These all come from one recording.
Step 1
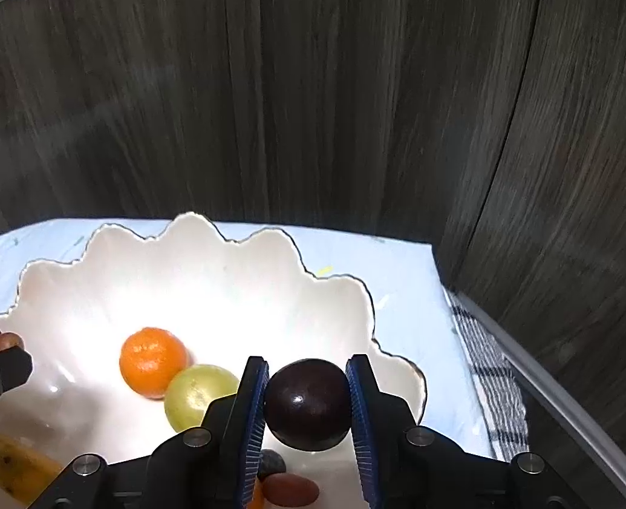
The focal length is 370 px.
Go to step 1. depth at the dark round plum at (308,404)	4 in.
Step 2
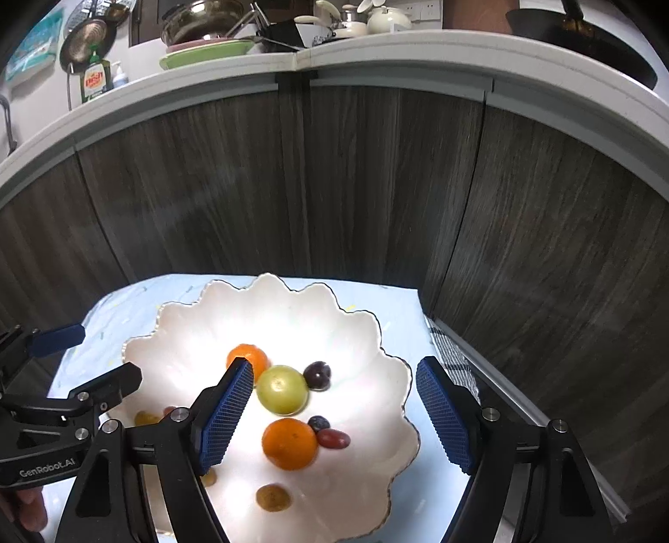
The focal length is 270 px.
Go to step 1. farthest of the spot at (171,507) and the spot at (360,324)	The spot at (360,324).
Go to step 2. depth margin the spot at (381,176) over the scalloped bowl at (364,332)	5 in.
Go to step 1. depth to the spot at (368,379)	4 in.
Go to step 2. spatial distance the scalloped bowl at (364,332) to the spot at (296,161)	17 in.
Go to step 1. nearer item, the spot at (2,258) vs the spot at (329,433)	The spot at (329,433).
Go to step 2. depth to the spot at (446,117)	10 in.
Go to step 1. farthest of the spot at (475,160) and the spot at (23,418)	The spot at (475,160).
